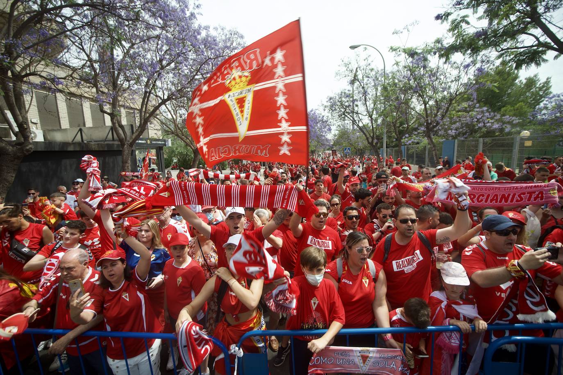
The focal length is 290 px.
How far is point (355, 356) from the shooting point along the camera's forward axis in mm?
2492

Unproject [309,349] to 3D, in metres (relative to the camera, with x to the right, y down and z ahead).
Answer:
(0.23, 1.34, 2.36)

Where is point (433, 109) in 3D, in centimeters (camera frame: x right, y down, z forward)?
(933, -482, 1755)

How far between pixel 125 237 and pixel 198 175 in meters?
0.96

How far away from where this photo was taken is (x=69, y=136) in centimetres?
2141

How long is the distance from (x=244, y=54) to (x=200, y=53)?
1498 cm

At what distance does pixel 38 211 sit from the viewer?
6.94 m

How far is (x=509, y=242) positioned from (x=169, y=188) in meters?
3.19

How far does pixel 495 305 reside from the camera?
264cm

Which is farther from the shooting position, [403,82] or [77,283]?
[403,82]

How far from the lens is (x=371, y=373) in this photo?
254 centimetres

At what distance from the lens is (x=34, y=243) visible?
13.4ft

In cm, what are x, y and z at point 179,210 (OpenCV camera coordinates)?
(-100, 22, 281)

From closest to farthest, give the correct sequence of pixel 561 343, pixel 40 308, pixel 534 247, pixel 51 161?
pixel 561 343
pixel 40 308
pixel 534 247
pixel 51 161

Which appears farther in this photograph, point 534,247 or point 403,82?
point 403,82

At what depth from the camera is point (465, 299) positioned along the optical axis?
8.61 ft

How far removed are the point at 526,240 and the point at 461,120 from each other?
1011 inches

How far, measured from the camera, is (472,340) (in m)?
2.68

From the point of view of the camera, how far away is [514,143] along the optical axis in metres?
12.9

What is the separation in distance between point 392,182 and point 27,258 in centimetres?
566

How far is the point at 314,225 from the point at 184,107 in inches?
724

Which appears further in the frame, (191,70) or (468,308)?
(191,70)

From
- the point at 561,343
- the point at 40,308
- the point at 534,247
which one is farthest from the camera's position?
the point at 534,247
